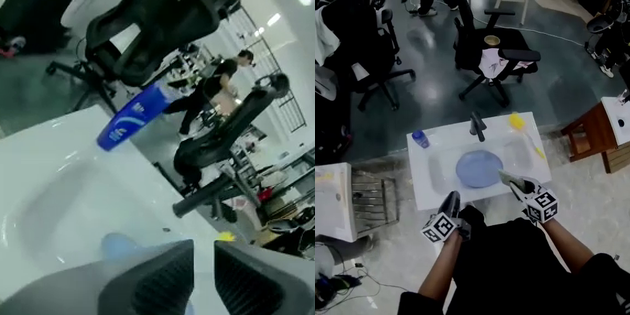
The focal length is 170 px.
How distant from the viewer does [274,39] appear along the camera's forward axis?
4021 mm

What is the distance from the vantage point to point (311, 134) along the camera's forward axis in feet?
14.433

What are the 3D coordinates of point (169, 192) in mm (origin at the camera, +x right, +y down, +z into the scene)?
(31, 100, 472)

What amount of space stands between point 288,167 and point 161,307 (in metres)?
6.305

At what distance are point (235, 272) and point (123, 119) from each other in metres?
0.313

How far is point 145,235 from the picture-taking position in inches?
13.97

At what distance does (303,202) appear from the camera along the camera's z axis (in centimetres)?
336.0

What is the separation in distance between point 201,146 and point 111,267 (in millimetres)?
923

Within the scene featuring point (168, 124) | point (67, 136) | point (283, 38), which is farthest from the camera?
point (283, 38)

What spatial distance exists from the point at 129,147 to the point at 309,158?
6.196 metres

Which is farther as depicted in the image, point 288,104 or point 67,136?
point 288,104

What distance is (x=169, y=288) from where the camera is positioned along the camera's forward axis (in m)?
0.079

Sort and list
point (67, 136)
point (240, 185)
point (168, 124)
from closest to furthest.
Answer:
point (67, 136) < point (240, 185) < point (168, 124)

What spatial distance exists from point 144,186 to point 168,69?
1030 mm

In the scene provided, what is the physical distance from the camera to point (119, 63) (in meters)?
0.884

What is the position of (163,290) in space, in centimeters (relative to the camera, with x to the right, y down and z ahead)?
(0.0, 7.0, 7.5)

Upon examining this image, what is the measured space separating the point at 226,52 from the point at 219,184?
597.0 cm

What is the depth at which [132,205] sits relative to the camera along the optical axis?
1.220 feet

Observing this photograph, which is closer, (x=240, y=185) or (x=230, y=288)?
(x=230, y=288)

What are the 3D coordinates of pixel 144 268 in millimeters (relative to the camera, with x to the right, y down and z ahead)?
(-8, 53, 73)

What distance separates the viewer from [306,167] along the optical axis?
398.5cm

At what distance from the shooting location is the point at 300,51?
3.748 metres

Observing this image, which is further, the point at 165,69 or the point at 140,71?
the point at 165,69
